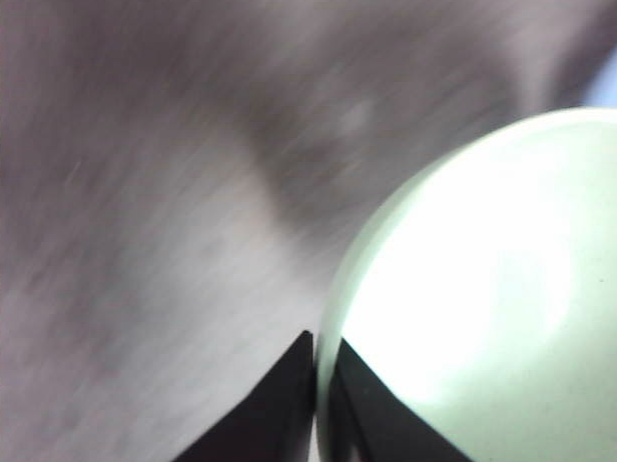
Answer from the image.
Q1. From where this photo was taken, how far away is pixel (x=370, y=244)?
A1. roughly 3.9 in

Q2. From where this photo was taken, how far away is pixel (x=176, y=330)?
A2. roughly 8.3 in

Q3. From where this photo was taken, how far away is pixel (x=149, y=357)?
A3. roughly 8.2 in

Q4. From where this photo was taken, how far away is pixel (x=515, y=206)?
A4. roughly 5.9 in

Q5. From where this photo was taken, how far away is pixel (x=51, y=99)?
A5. roughly 7.3 in

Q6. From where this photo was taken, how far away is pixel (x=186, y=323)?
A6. roughly 8.3 in

